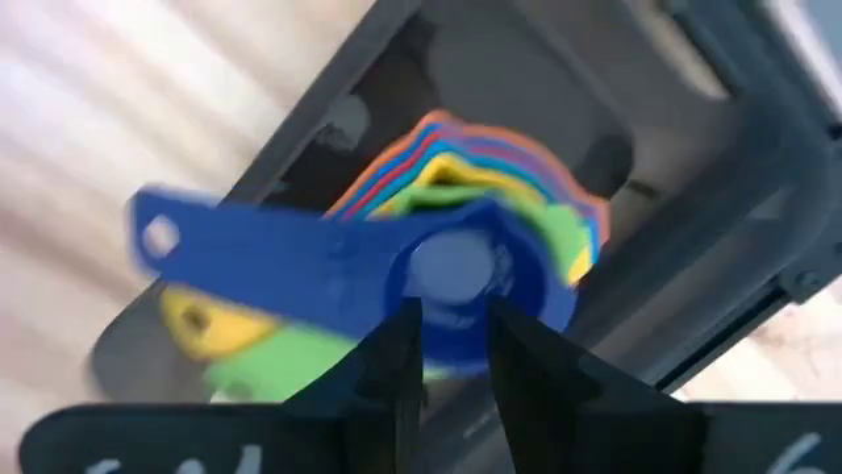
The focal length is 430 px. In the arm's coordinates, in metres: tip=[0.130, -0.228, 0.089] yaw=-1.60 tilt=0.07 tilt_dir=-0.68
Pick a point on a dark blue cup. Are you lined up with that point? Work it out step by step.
Dark blue cup: at (396, 269)
Where the gripper would land: (448, 277)
Offset right in the image: about -0.016 m
Offset up in the image: about 0.004 m
Image right, in the arm's axes = (cos(yaw), sin(yaw)) = (cos(-1.60), sin(-1.60)) = (-0.029, -1.000)
Image up, in the arm's axes = (-sin(yaw), cos(yaw)) = (1.000, -0.029)
Move = offset right * image right + offset up * image up = -0.016 * (-0.029, -1.000) + 0.004 * (1.000, -0.029) = (0.004, 0.016) m
Target = tip + move = (0.130, -0.228) + (0.004, 0.016) = (0.134, -0.212) m
Distance to move = sqrt(0.004^2 + 0.016^2) = 0.016 m
Lined up (within 0.02 m)? 0.016 < 0.02, so yes
